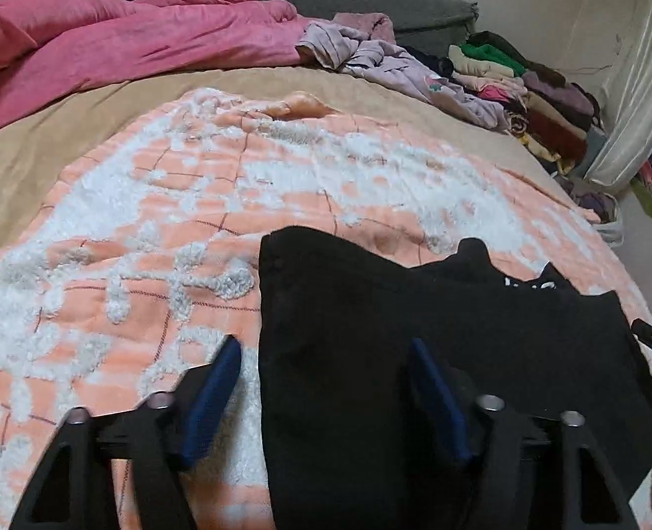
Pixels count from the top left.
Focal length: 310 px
How far is pixel (543, 263) from where the picture was taken? 30.1 centimeters.
Estimate how far from the lens pixel (176, 164) is. 23.8 centimeters.
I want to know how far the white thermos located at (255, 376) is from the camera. The camera can't see the white thermos from here.
Which is nearer to us in this shot, pixel (308, 356) or the black garment located at (449, 345)? Pixel (308, 356).
